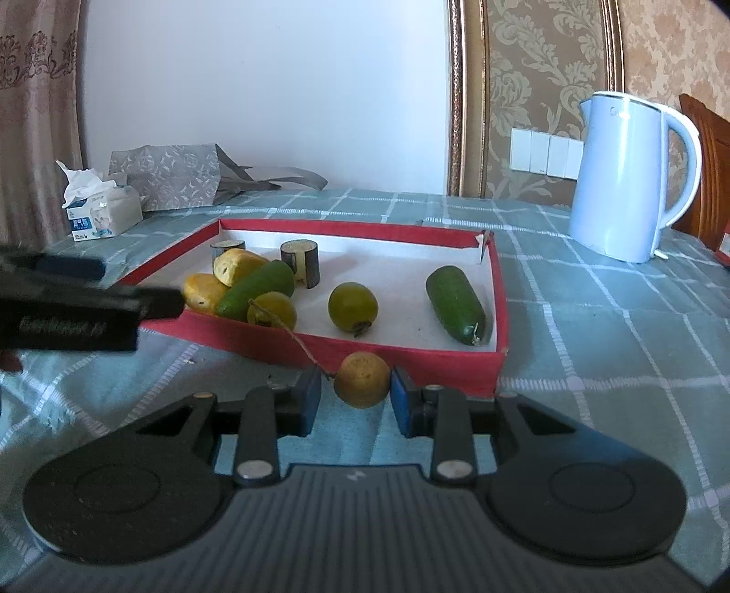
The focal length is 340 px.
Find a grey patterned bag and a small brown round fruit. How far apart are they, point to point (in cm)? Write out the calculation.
Grey patterned bag: pixel (169, 176), depth ≈ 55.1 cm
Small brown round fruit: pixel (363, 386), depth ≈ 13.0 cm
Gap across the image ≈ 43.4 cm
Depth gap = 55.1 − 13.0 = 42.1 cm
Straight-line distance = √(gap across the image² + depth gap²) = √(43.4² + 42.1²) = 60.5 cm
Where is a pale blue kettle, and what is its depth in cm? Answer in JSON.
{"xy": [625, 178], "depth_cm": 33.0}
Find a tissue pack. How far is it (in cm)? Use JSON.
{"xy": [103, 212], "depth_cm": 45.4}
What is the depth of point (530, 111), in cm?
56.3
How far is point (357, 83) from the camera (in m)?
0.690
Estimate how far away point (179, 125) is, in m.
0.808
